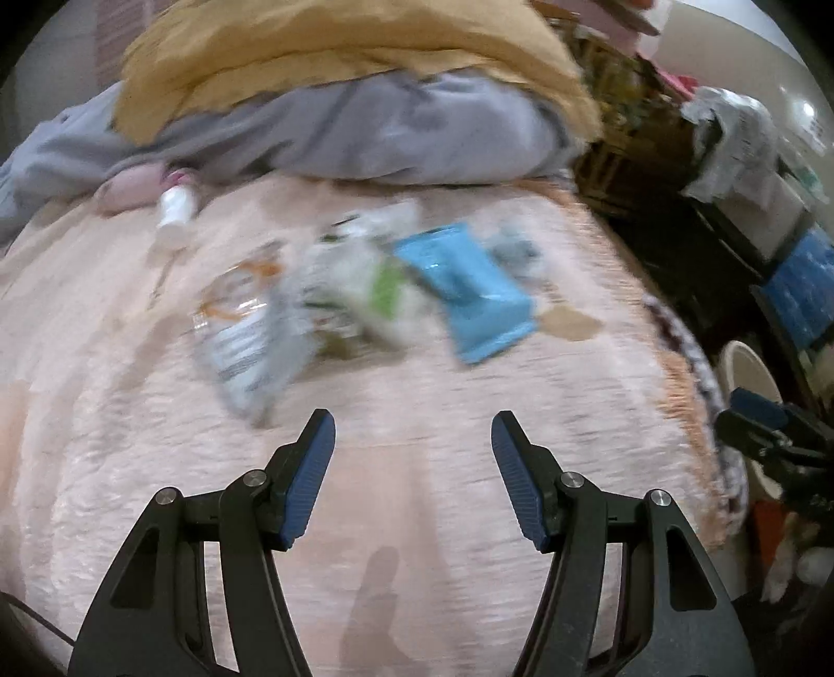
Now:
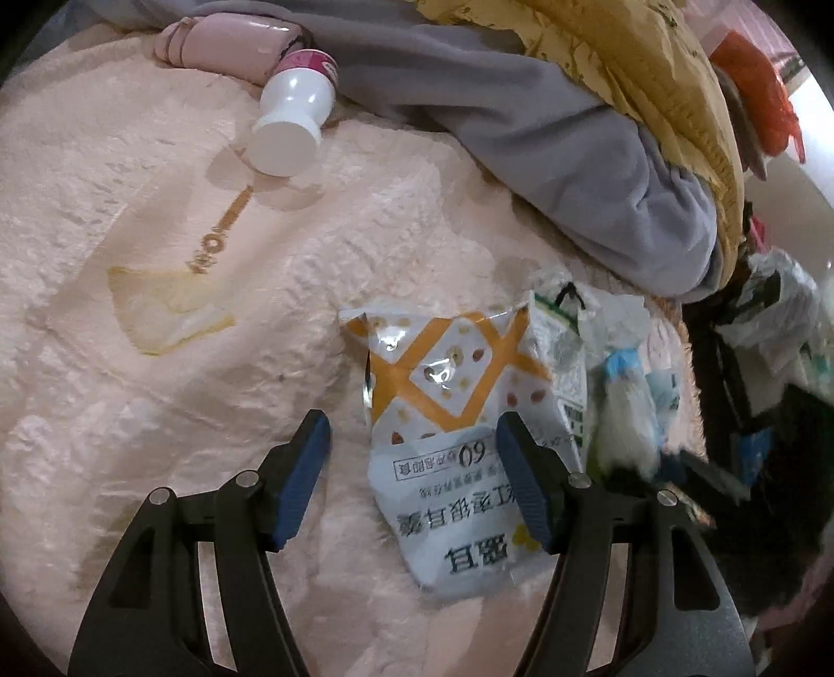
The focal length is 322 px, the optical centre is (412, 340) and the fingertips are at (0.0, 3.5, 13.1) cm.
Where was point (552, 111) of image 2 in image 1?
[319, 113]
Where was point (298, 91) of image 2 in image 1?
[171, 202]
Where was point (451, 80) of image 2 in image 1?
[254, 140]
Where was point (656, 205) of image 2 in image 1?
[417, 119]
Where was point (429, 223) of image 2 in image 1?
[254, 234]
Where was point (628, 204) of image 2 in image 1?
[383, 135]
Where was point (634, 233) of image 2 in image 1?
[398, 150]
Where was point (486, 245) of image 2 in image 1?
[309, 224]
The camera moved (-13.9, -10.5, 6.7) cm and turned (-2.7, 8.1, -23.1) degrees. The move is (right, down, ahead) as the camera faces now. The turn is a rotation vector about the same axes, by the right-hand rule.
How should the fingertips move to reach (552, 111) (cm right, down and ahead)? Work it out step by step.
In image 1: (319, 113)
Lens distortion: too large to triangulate
Depth ≈ 17.8 cm
Right of the camera ≈ 10.4 cm
Down from the camera ≈ -17.1 cm
From the fingertips = (right, down, depth) - fingertips = (10.4, -17.1, 17.8) - (0.0, 3.5, 13.1) = (10.4, -20.6, 4.7) cm
Between the fingers? no
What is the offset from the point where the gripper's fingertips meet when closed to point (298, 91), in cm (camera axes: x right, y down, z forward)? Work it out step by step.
In image 1: (171, 202)
Lens distortion: too large to triangulate
Depth ≈ 13.4 cm
Right of the camera ≈ -6.5 cm
Down from the camera ≈ -14.2 cm
From the fingertips = (right, down, depth) - fingertips = (-6.5, -14.2, 13.4) - (0.0, 3.5, 13.1) = (-6.5, -17.7, 0.3) cm
Between the fingers? no
